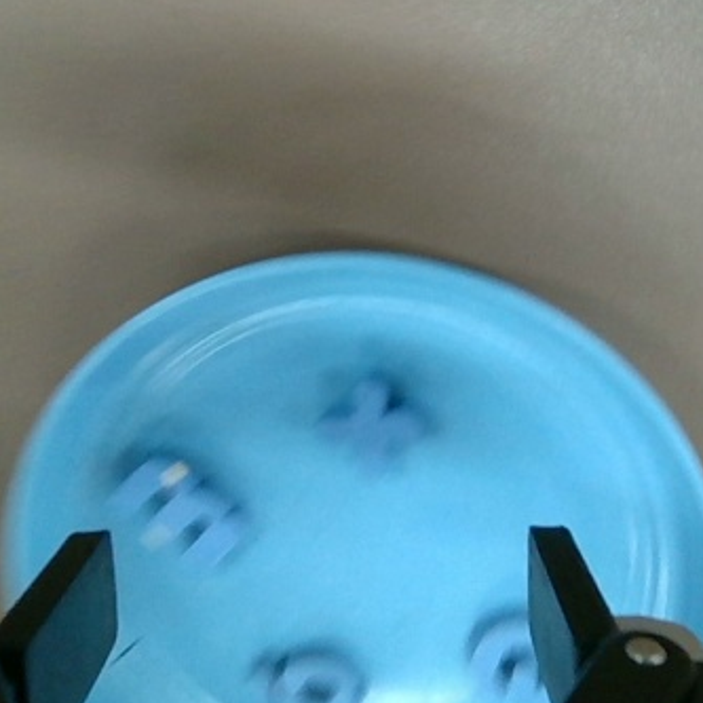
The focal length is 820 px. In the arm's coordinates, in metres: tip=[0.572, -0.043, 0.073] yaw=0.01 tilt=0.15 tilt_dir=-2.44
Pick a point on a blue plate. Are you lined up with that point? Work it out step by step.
Blue plate: at (319, 448)
Going straight down, the gripper lands at: (362, 414)
Error right in the image ≈ -0.012 m
Error up in the image ≈ -0.011 m
Image right, in the arm's axes = (cos(yaw), sin(yaw)) = (cos(0.01), sin(0.01)) = (1.000, 0.010)
Image up, in the arm's axes = (-sin(yaw), cos(yaw)) = (-0.010, 1.000)
Move = error right × image right + error up × image up = -0.012 × (1.000, 0.010) + (-0.011) × (-0.010, 1.000) = (-0.012, -0.011) m
Target = tip + move = (0.572, -0.043) + (-0.012, -0.011) = (0.560, -0.054) m
Length of the move = √((-0.012)² + (-0.011)²) = 0.016 m
Lined up (within 0.02 m)? 0.016 < 0.02, so yes
